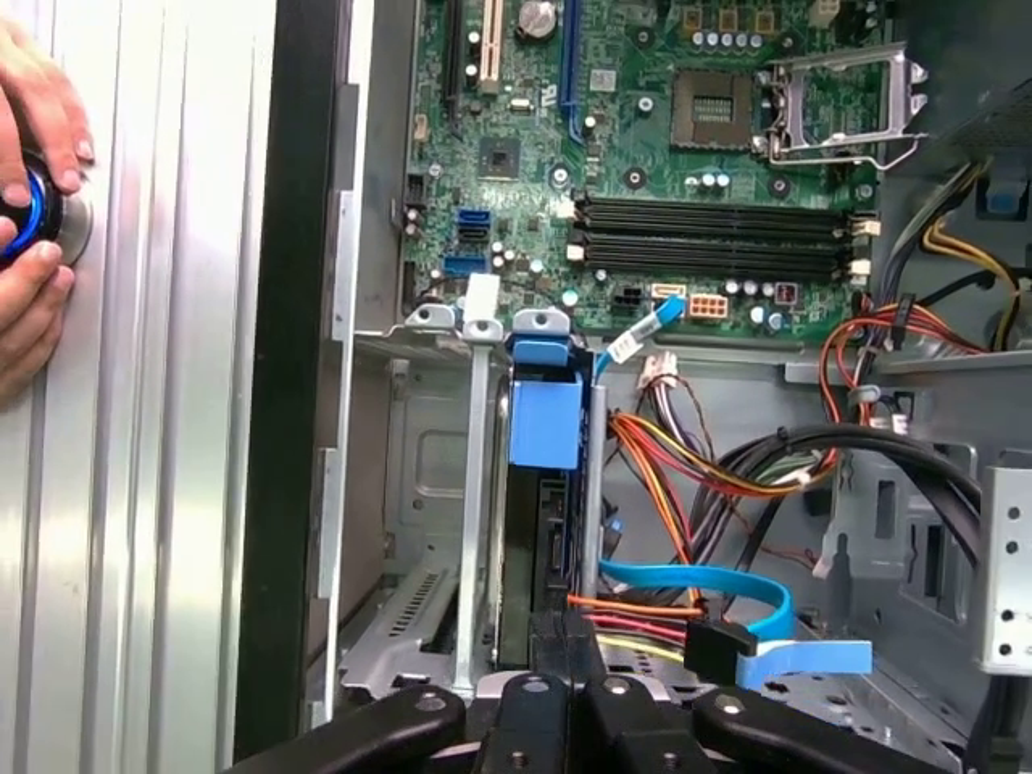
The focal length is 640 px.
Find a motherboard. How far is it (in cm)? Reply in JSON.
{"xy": [592, 168], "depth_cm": 33.3}
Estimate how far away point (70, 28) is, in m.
0.362
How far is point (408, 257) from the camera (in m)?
0.337
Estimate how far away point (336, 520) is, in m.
0.188
